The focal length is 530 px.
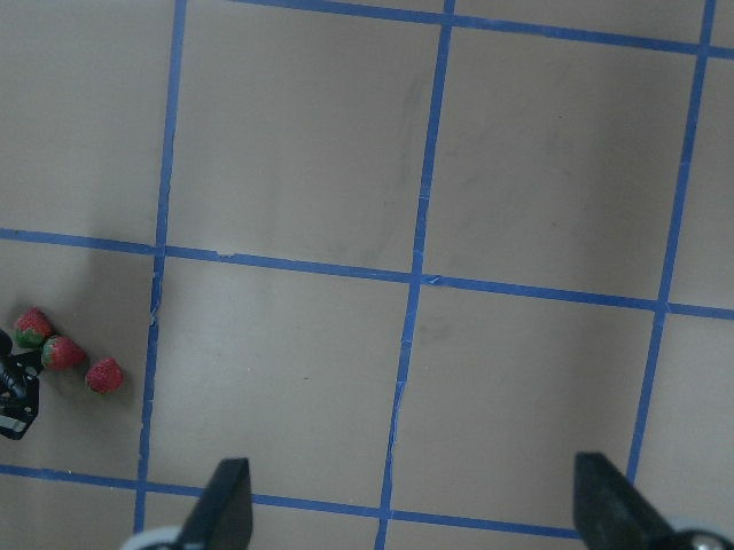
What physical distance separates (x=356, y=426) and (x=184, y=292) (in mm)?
211

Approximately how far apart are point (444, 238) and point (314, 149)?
147 millimetres

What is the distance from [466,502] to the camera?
0.531 m

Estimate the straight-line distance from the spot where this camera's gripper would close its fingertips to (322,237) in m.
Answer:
0.360

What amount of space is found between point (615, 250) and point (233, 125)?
0.376m

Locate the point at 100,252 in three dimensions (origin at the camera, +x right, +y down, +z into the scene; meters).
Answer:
(-0.254, -0.023, 0.504)

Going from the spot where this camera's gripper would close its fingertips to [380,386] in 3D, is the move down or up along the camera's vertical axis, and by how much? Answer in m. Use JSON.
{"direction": "down", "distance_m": 0.049}

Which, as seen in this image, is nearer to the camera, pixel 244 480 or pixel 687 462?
pixel 244 480

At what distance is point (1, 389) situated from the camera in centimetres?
43.0

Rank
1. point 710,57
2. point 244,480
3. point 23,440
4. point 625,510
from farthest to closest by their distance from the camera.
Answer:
point 23,440 > point 710,57 > point 244,480 > point 625,510

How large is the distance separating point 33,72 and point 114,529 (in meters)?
0.449

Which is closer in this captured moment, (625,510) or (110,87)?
(625,510)

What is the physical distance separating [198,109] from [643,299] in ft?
1.494

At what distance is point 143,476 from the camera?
0.528 m

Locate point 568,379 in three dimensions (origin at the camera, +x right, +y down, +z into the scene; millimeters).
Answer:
(194, 100, 518)

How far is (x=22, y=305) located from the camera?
510mm

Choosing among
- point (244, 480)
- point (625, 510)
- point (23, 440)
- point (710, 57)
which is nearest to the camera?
point (625, 510)

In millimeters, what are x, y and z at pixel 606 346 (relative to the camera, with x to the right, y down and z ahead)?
(229, 67, 514)

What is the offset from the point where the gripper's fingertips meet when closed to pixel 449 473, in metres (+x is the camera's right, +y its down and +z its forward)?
(0.068, 0.138, 0.368)

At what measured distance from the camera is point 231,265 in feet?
1.660

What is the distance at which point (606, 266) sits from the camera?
1.658 feet

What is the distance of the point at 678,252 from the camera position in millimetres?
504

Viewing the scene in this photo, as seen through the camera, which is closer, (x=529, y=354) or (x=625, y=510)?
(x=625, y=510)

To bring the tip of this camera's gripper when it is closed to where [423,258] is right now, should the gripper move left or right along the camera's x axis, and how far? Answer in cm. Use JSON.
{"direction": "right", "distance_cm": 4.0}

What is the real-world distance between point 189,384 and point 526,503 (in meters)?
0.354

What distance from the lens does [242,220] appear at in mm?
501

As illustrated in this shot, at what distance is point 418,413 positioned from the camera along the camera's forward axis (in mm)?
521
